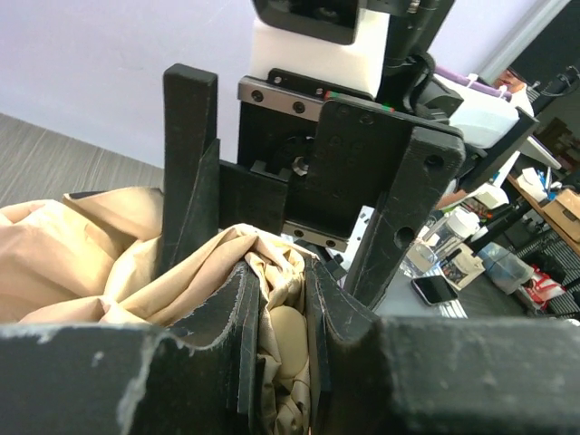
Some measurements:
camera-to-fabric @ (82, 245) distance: 16.8 cm.
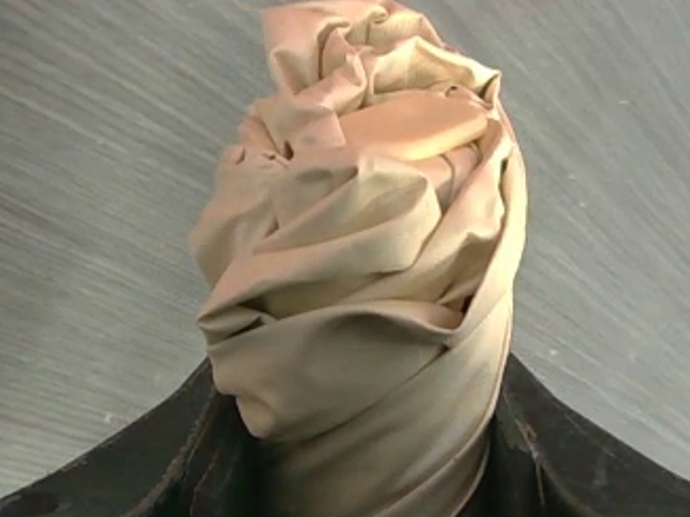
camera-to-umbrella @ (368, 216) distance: 9.6 cm.
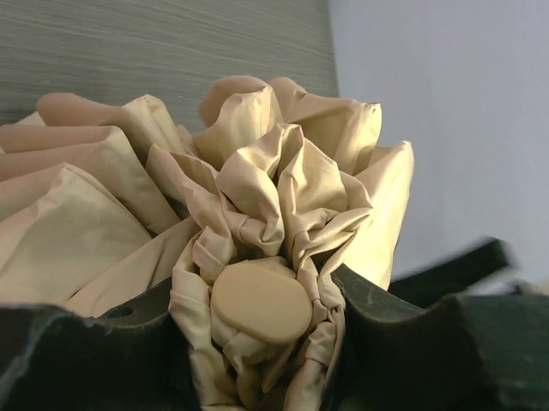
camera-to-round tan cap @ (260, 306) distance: 8.0 cm.
